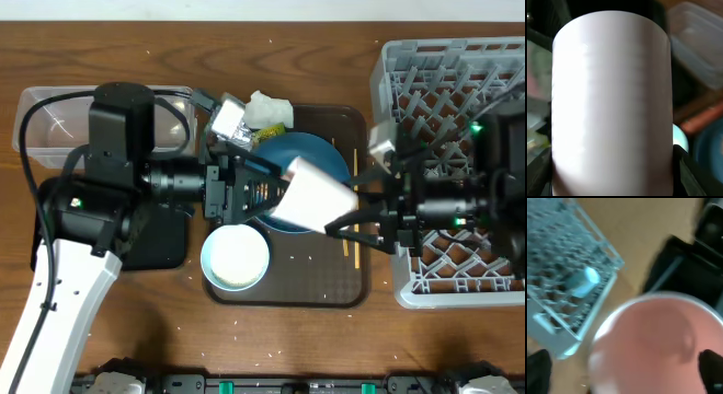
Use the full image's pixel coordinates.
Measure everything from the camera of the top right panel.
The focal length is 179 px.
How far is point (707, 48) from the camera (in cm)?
56.7
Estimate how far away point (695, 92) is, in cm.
48.9
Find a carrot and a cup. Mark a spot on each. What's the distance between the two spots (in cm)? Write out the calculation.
Carrot: at (705, 120), depth ~ 41.1 cm
Cup: at (612, 97), depth ~ 7.3 cm
Difference in the image plane ~ 21.7 cm
Depth difference = 41.1 - 7.3 = 33.8 cm
Total distance = sqrt(difference in the image plane**2 + depth difference**2) = sqrt(21.7**2 + 33.8**2) = 40.2 cm
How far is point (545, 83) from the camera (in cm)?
103.2
